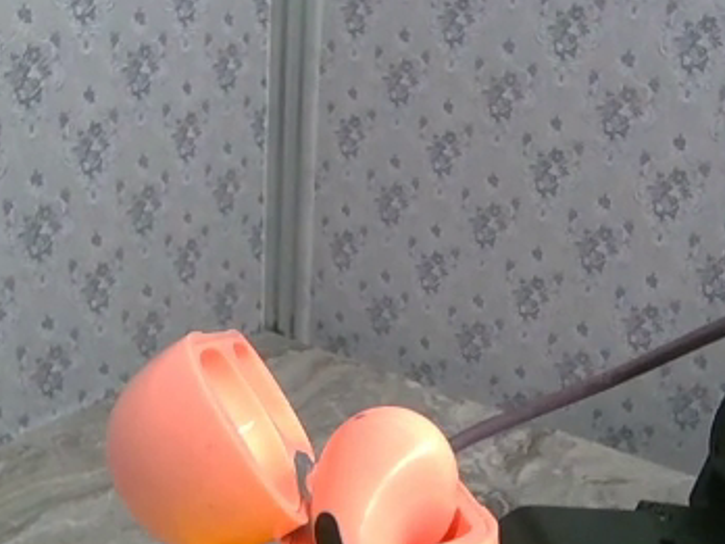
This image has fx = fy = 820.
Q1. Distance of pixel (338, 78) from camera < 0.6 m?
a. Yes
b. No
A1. b

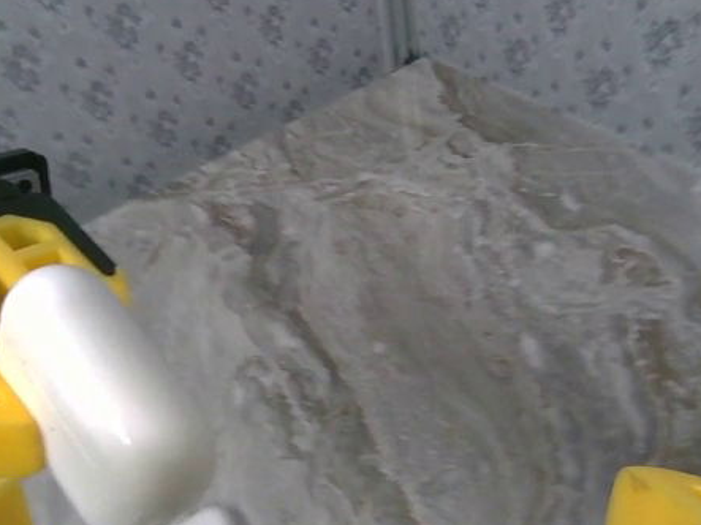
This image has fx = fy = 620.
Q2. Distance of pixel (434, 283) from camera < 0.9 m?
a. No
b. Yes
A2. b

